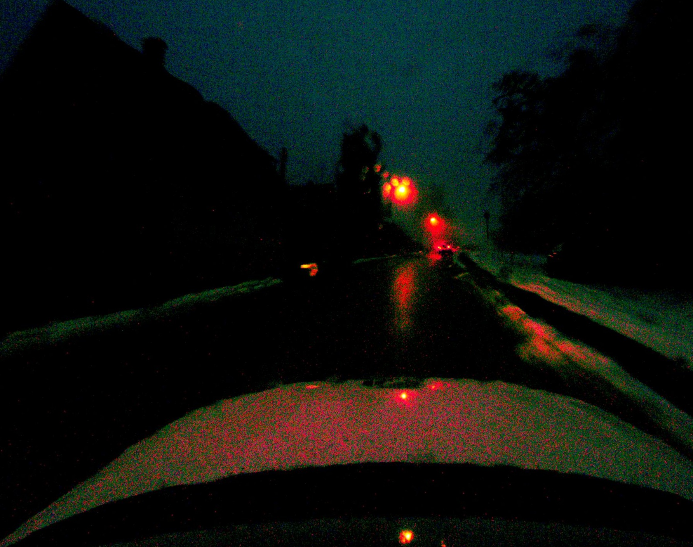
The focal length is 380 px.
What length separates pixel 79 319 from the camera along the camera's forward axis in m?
7.50

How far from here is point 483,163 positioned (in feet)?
40.0

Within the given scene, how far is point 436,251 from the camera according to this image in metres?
45.9

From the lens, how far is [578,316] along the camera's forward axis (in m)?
6.09

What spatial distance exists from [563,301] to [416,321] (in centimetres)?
304

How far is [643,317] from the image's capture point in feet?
16.9

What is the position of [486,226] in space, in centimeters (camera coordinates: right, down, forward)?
(636, -211, 1625)

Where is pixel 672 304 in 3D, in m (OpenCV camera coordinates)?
(5.84, 0.56, 6.20)

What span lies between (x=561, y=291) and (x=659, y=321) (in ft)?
10.0

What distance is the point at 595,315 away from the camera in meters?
5.92

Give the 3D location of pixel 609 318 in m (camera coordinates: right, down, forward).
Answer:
(4.10, 0.69, 5.52)

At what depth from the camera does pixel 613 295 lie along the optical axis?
710 cm

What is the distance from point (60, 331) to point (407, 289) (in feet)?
25.5

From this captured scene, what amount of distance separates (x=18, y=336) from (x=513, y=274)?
39.6 feet

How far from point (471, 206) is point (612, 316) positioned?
11.6 meters

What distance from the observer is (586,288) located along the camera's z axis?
27.7 ft

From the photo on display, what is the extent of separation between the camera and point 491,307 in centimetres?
747
